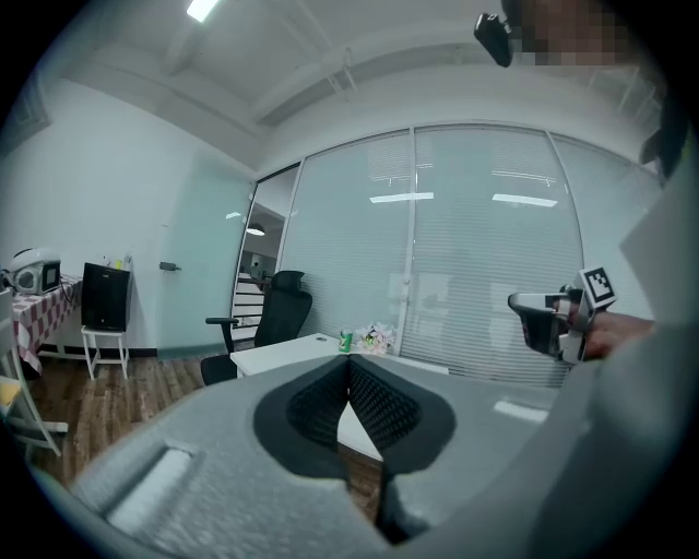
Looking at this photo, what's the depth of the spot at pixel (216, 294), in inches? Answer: It's 67.2in away.
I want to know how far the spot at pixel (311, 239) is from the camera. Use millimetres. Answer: Depth: 1309mm.
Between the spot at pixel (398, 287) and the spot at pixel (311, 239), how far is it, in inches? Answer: Looks like 30.8in.
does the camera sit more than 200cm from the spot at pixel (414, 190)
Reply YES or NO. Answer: NO
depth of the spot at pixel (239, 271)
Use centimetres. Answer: Maybe 196.4cm.
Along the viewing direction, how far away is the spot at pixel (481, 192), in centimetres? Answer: Estimated at 76.7cm.
